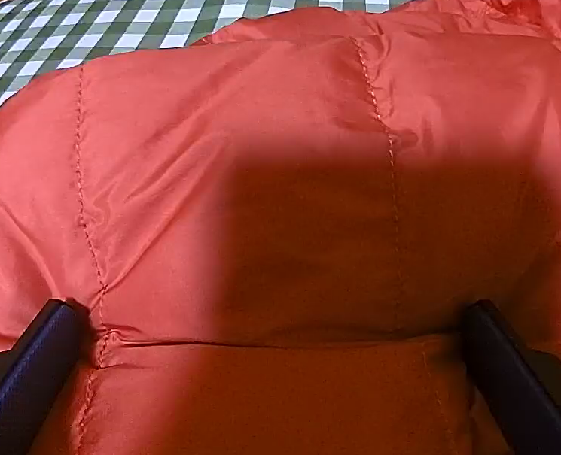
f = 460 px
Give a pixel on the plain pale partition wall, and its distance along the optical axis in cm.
No plain pale partition wall in this image
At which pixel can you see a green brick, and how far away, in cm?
Green brick not found
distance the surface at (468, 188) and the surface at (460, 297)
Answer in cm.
Around 2.6 cm
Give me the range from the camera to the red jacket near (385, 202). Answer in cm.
Around 10.1 cm
